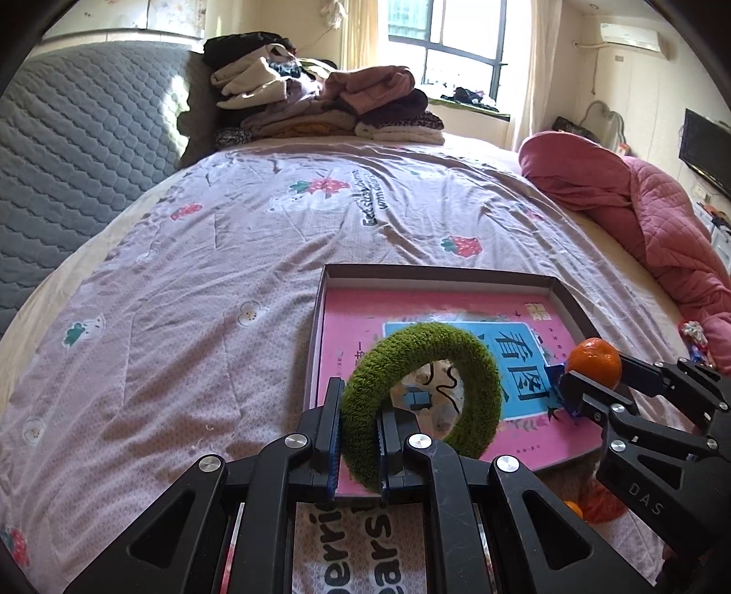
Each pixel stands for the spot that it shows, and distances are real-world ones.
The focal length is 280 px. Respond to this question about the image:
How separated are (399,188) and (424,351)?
499 millimetres

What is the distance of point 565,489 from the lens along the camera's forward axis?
14.7 cm

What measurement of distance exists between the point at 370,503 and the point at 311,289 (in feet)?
0.710

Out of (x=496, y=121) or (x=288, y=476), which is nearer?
(x=288, y=476)

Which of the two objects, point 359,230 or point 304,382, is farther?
point 359,230

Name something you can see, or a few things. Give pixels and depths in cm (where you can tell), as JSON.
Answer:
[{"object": "bed", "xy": [192, 293], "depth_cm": 28.1}, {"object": "fuzzy green ring", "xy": [422, 389]}]

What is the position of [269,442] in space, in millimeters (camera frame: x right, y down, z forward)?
(-65, 92, 179)

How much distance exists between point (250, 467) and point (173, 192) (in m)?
0.663

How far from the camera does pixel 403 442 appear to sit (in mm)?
80

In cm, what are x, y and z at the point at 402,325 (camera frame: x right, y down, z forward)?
(4.0, 1.1, 27.3)

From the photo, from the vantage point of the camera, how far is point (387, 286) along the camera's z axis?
0.307 meters

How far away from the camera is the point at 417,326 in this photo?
110 millimetres

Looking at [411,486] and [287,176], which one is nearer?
[411,486]

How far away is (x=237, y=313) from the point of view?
0.861 ft

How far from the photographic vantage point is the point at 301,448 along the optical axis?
0.073 m

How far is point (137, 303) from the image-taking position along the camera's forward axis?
0.857 feet

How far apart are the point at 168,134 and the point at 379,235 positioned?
0.860 m

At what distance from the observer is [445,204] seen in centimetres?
48.5
